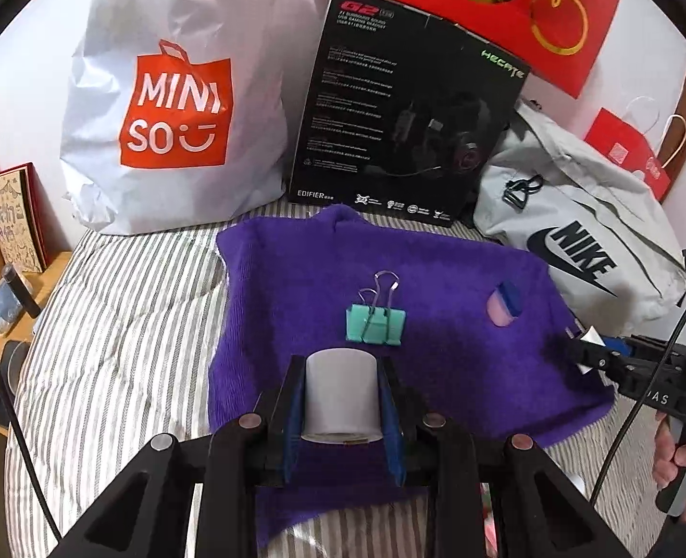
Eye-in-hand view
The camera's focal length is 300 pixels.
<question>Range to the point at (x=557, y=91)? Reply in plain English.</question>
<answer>The depth of the point at (x=557, y=91) is 28.1 cm.</answer>
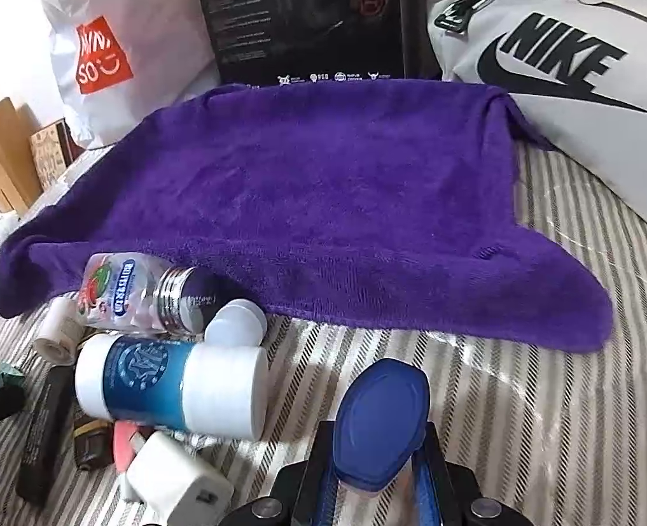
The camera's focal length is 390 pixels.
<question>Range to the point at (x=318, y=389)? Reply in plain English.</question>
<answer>The depth of the point at (x=318, y=389) is 15.3 cm.</answer>
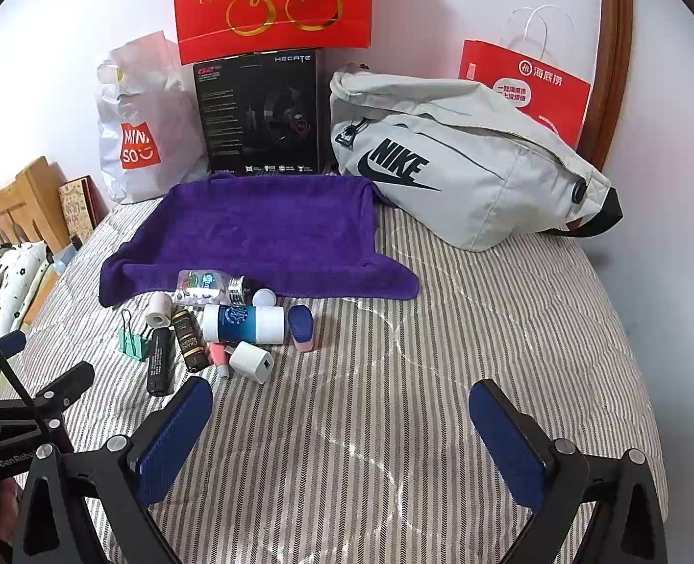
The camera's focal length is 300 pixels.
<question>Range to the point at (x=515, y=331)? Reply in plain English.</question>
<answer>The depth of the point at (x=515, y=331) is 29.3 cm.</answer>
